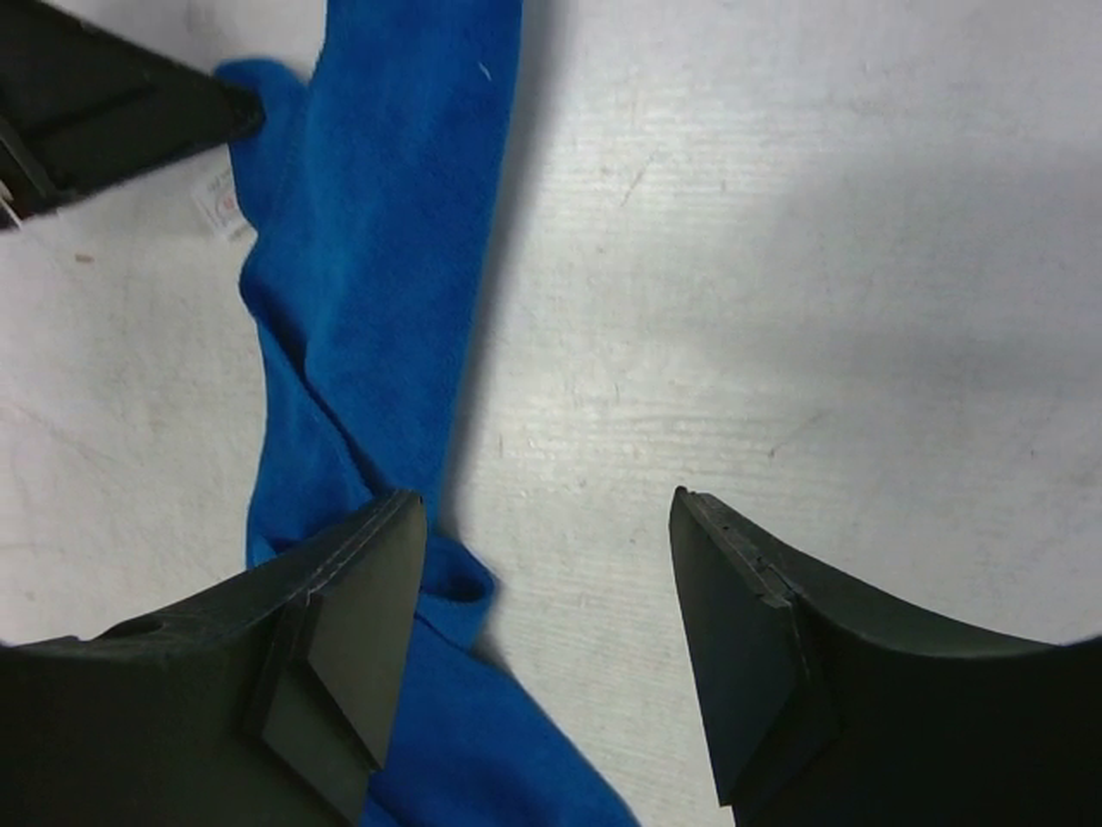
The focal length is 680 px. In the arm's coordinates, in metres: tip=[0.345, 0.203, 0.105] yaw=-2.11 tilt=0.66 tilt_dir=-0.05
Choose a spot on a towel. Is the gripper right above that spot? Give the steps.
Towel: pixel (371, 259)
Where the gripper would land: (637, 384)
Gap right in the picture ~ -0.091 m
Gap up in the picture ~ 0.042 m
Picture right, in the arm's axes = (cos(yaw), sin(yaw)) = (cos(-2.11), sin(-2.11)) = (-0.513, -0.858)
Picture up, in the arm's axes = (-sin(yaw), cos(yaw)) = (0.858, -0.513)
Move = gap right * picture right + gap up * picture up = -0.091 * (-0.513, -0.858) + 0.042 * (0.858, -0.513) = (0.083, 0.057) m
New position = tip + move = (0.345, 0.203) + (0.083, 0.057) = (0.428, 0.260) m
Length of the move = sqrt(0.083**2 + 0.057**2) = 0.101 m
Lined up (within 0.02 m)? 0.101 >= 0.02, so no
